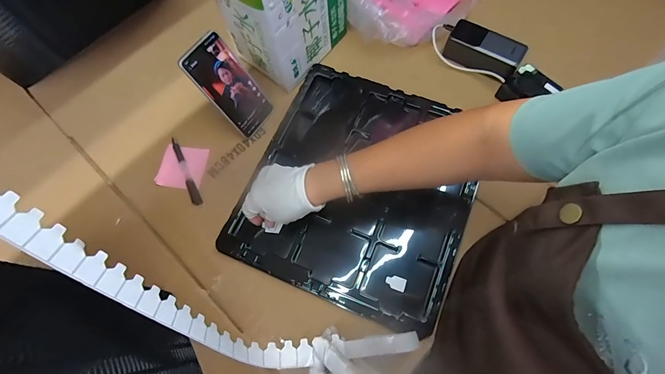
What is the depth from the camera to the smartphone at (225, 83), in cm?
54.0
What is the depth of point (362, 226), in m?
0.535
